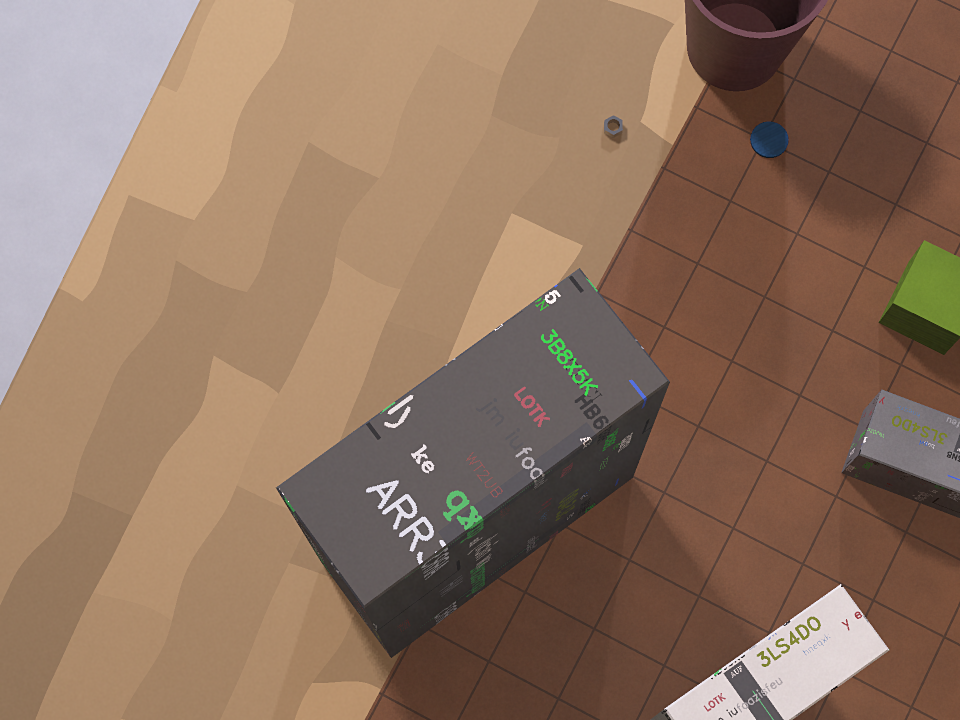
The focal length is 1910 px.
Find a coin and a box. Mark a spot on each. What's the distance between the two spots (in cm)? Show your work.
Coin: pixel (769, 139), depth ≈ 100.6 cm
Box: pixel (480, 462), depth ≈ 75.4 cm
Difference in the image plane ≈ 21.9 cm
Depth difference = 100.6 - 75.4 = 25.2 cm
Straight-line distance = √(difference in the image plane² + depth difference²) = √(21.9² + 25.2²) = 33.4 cm
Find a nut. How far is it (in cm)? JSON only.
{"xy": [617, 122], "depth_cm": 101.0}
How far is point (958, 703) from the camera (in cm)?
93.6
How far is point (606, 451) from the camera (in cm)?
81.4
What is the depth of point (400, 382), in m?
0.979
